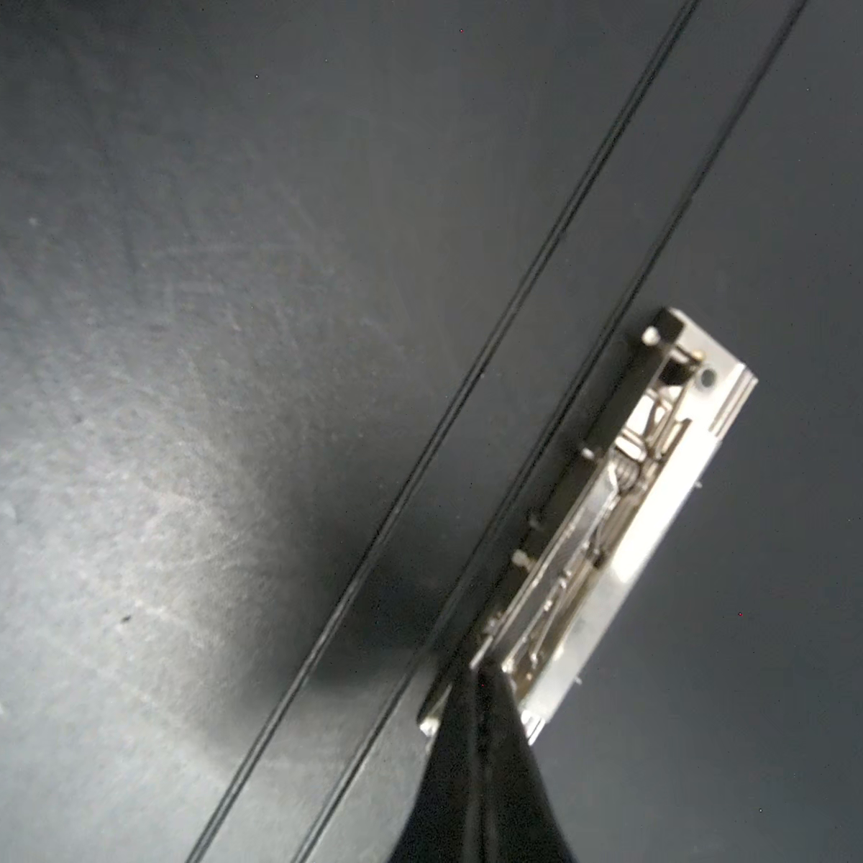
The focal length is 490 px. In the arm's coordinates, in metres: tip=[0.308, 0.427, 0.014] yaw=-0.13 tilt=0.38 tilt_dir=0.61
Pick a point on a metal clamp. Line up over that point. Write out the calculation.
Metal clamp: at (624, 508)
Going straight down, the gripper lands at: (464, 664)
Gap right in the picture ≈ 0.034 m
Gap up in the picture ≈ 0.031 m
Picture right, in the arm's axes = (cos(yaw), sin(yaw)) = (cos(-0.13), sin(-0.13)) = (0.992, -0.130)
Picture up, in the arm's axes = (-sin(yaw), cos(yaw)) = (0.130, 0.992)
Move = gap right · picture right + gap up · picture up = 0.034 · (0.992, -0.130) + 0.031 · (0.130, 0.992) = (0.038, 0.026) m
Goal = tip + move = (0.308, 0.427) + (0.038, 0.026) = (0.346, 0.453) m
Length of the move = √(0.038² + 0.026²) = 0.046 m
Lined up before moving (within 0.02 m)? 0.046 ≥ 0.02, so no
